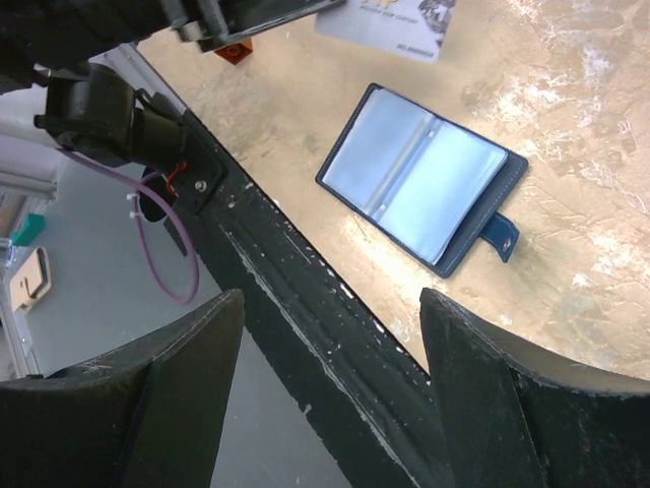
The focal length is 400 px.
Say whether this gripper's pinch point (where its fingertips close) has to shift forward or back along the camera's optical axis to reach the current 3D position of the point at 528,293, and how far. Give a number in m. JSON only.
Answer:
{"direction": "forward", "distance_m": 0.124}

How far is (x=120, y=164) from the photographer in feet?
1.421

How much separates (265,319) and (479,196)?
9.03 inches

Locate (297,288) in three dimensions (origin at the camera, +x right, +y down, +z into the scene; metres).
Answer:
(-0.034, 0.036, 0.381)

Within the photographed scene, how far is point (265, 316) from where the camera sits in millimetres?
394

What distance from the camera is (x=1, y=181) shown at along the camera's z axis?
64.9 cm

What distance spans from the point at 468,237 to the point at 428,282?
48 millimetres

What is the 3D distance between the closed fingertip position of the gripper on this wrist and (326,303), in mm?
214

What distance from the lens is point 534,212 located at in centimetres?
27.6

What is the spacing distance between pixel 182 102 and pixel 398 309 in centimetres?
40.1

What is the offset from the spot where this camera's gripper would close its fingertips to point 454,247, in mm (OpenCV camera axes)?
(91, -20, 146)

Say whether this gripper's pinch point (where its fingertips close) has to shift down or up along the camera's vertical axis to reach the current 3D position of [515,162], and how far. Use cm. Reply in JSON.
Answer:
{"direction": "up", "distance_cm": 7.9}

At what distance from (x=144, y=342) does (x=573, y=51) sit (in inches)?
12.49

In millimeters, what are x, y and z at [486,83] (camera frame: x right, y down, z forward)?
(118, -127, 303)

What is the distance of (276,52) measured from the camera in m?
0.433

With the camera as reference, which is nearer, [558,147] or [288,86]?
[558,147]

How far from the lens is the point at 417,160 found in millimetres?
316

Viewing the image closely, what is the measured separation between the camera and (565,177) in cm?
26.7

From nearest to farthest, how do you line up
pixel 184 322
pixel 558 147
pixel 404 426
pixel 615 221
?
pixel 184 322 → pixel 615 221 → pixel 558 147 → pixel 404 426

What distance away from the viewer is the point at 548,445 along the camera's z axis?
61mm

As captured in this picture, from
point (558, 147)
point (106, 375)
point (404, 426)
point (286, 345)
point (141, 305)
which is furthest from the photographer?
point (141, 305)

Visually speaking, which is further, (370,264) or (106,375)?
(370,264)

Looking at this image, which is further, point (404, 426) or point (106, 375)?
point (404, 426)

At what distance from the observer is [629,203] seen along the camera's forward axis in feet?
0.807

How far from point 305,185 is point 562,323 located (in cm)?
24.8

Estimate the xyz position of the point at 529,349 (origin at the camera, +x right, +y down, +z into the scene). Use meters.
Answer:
(0.044, 0.022, 0.089)

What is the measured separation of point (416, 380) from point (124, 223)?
1.505ft
